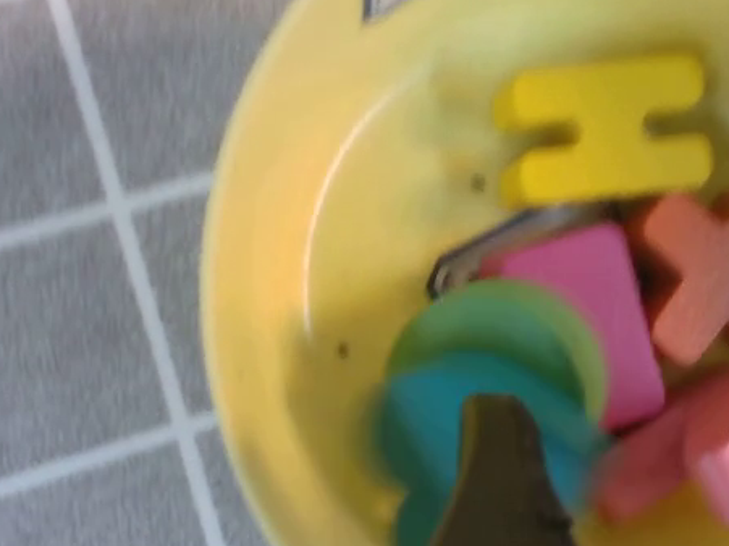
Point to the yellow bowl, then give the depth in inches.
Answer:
<238, 272>, 5 inches
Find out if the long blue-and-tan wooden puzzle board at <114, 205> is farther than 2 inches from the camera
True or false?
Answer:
The camera can't see the long blue-and-tan wooden puzzle board from here.
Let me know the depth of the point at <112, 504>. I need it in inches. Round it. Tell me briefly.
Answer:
Roughly 6 inches from the viewpoint.
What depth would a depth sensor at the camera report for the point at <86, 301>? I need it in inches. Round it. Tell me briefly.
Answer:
That's 6 inches.
